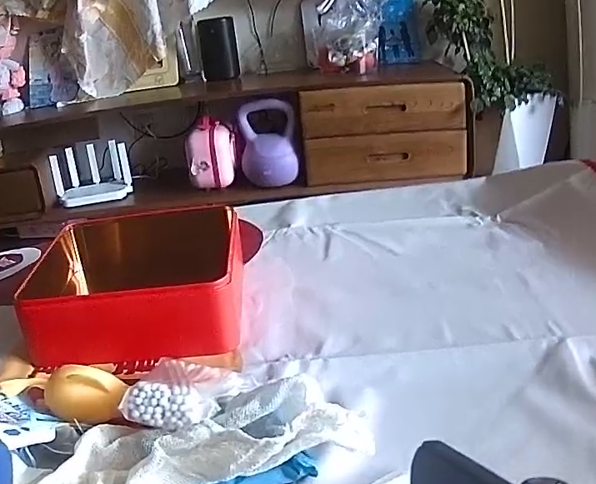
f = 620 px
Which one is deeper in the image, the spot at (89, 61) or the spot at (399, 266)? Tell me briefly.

The farther one is the spot at (89, 61).

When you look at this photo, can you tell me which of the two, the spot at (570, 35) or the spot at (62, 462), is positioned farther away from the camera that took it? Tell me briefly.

the spot at (570, 35)

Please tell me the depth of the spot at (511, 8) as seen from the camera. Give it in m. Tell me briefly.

Its depth is about 1.79m.

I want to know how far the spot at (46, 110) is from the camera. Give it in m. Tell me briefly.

It's about 1.91m away.

